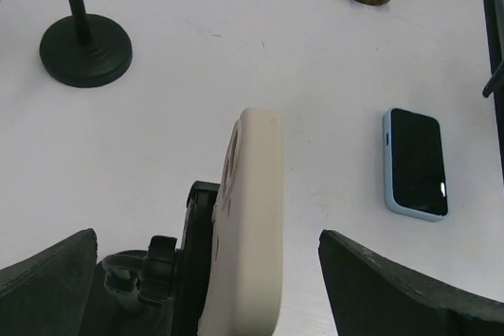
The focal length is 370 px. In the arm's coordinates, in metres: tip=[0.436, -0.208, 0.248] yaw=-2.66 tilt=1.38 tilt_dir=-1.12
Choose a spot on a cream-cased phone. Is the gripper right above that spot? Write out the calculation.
Cream-cased phone: at (248, 247)
Going straight down, the gripper lands at: (207, 238)
Error right in the image ≈ 0.005 m
Error up in the image ≈ -0.021 m
Image right, in the arm's axes = (cos(yaw), sin(yaw)) = (cos(-2.66), sin(-2.66)) = (-0.886, -0.463)
Image up, in the arm's axes = (-sin(yaw), cos(yaw)) = (0.463, -0.886)
Move = error right · image right + error up · image up = 0.005 · (-0.886, -0.463) + (-0.021) · (0.463, -0.886) = (-0.014, 0.016) m
Goal = tip + move = (0.436, -0.208) + (-0.014, 0.016) = (0.422, -0.192) m
Distance to move = √((-0.014)² + 0.016²) = 0.021 m
Lined up (within 0.02 m)? 0.021 ≥ 0.02, so no
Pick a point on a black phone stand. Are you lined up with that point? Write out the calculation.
Black phone stand: at (118, 332)
Going straight down, the gripper lands at: (207, 238)
Error right in the image ≈ -0.050 m
Error up in the image ≈ -0.008 m
Image right, in the arm's axes = (cos(yaw), sin(yaw)) = (cos(-2.66), sin(-2.66)) = (-0.886, -0.463)
Image up, in the arm's axes = (-sin(yaw), cos(yaw)) = (0.463, -0.886)
Move = error right · image right + error up · image up = -0.050 · (-0.886, -0.463) + (-0.008) · (0.463, -0.886) = (0.041, 0.030) m
Goal = tip + move = (0.436, -0.208) + (0.041, 0.030) = (0.477, -0.178) m
Distance to move = √(0.041² + 0.030²) = 0.051 m
Lined up (within 0.02 m)? 0.051 ≥ 0.02, so no
